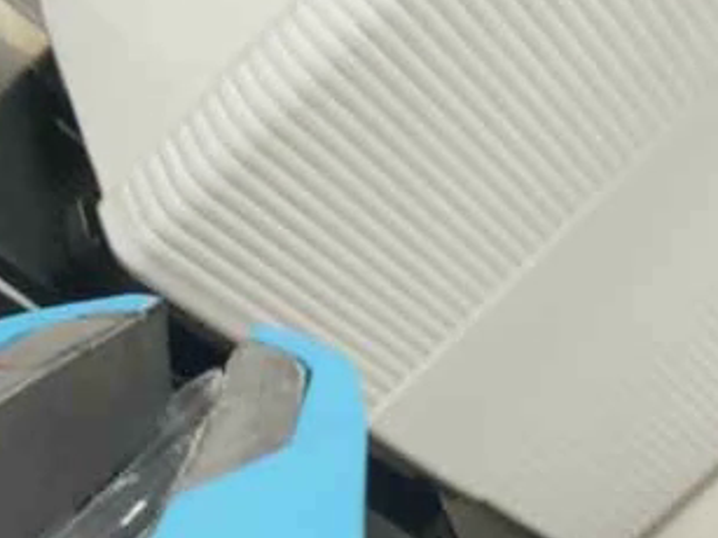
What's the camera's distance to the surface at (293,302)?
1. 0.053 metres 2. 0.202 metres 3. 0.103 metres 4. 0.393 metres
4
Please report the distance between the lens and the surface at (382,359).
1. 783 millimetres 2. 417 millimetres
2
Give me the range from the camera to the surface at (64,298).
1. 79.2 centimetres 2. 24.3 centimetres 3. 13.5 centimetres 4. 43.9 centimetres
4
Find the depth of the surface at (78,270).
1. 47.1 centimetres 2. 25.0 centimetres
1
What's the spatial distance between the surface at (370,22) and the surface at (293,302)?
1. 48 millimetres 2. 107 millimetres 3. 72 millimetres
2
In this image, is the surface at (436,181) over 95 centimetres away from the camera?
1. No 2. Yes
1
